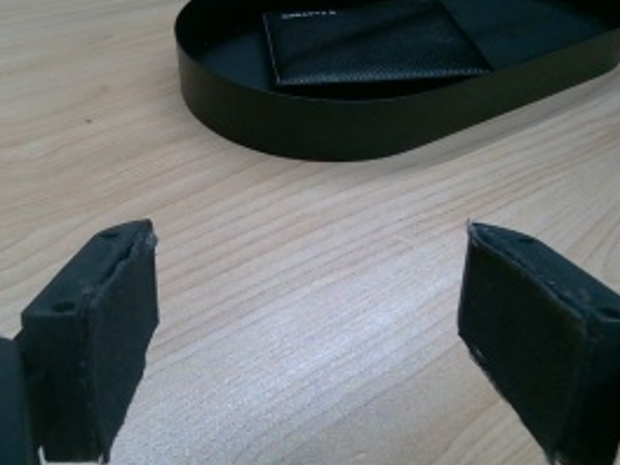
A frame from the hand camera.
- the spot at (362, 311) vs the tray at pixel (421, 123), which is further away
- the tray at pixel (421, 123)
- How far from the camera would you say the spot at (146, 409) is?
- 14.2 centimetres
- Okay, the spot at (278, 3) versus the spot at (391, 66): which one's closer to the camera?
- the spot at (391, 66)
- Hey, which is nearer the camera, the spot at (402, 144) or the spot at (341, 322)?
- the spot at (341, 322)
